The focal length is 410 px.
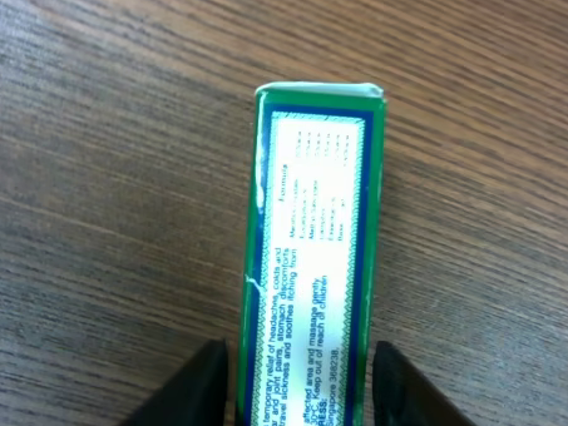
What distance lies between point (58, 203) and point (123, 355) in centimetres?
4.2

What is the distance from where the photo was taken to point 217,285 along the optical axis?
109mm

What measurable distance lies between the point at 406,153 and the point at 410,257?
0.03 metres

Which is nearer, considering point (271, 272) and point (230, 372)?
point (271, 272)

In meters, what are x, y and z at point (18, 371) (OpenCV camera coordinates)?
(-0.067, 0.040, 0.104)

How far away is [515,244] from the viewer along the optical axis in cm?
11.9

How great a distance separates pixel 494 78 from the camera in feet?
0.39

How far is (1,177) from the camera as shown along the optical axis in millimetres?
105

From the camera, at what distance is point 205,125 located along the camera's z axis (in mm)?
110

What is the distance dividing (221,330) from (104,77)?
74mm

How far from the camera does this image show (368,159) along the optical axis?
78mm

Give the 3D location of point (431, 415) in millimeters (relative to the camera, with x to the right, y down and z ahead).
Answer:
(22, 30, 60)

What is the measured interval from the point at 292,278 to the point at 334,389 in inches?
0.91

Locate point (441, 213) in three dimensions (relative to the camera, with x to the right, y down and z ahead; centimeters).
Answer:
(4.6, 0.0, 11.6)

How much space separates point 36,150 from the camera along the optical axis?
0.11 m

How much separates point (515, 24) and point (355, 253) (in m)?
0.10

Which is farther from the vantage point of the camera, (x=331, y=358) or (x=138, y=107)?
(x=138, y=107)

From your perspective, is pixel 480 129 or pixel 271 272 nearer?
pixel 271 272

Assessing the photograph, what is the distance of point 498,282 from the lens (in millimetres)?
118

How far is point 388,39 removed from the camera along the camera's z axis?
116 millimetres
